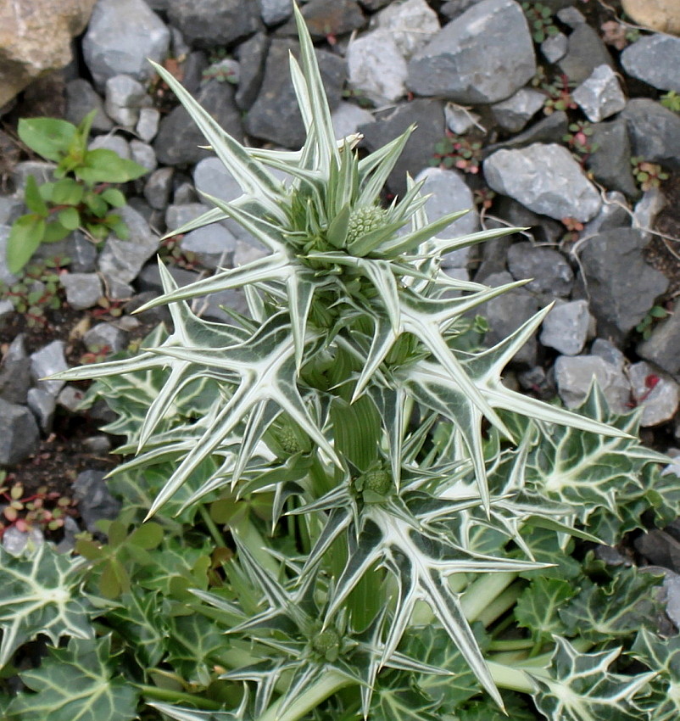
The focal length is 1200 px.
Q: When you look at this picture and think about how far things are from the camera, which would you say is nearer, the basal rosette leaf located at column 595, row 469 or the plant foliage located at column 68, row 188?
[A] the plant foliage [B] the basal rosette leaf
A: [B]
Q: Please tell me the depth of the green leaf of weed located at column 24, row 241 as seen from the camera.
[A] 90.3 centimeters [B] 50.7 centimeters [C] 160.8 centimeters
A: [B]
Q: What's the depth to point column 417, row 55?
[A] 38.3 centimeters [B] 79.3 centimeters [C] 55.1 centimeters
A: [C]
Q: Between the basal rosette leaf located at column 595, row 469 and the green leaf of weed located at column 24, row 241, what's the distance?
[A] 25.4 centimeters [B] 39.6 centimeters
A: [A]
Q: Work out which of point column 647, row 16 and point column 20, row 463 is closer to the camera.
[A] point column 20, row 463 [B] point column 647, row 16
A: [A]
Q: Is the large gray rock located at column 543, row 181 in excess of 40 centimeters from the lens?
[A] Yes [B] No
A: [A]
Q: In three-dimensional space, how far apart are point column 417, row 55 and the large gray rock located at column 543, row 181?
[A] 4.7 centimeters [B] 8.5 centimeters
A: [B]
